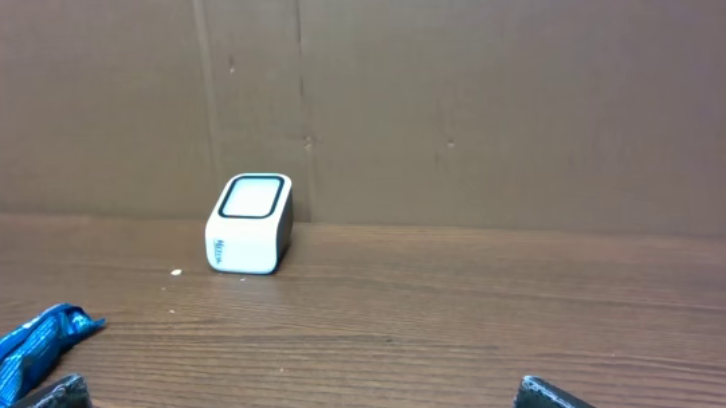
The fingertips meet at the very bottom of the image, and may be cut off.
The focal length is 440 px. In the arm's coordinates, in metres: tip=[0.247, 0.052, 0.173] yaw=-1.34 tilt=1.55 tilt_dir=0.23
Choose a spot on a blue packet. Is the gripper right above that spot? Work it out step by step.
Blue packet: pixel (0, 375)
Spot straight below the gripper: below the picture
Gap right in the picture ≈ -0.249 m
Gap up in the picture ≈ 0.189 m
Picture right, in the arm's axes = (cos(yaw), sin(yaw)) = (cos(-1.34), sin(-1.34)) = (0.229, -0.973)
Picture up, in the arm's axes = (-sin(yaw), cos(yaw)) = (0.973, 0.229)
Move = gap right × picture right + gap up × picture up = -0.249 × (0.229, -0.973) + 0.189 × (0.973, 0.229) = (0.127, 0.286) m
Target = tip + move = (0.247, 0.052) + (0.127, 0.286) = (0.374, 0.338) m
Length of the move = √(0.127² + 0.286²) = 0.313 m
Lined up (within 0.02 m)? 0.313 ≥ 0.02, so no
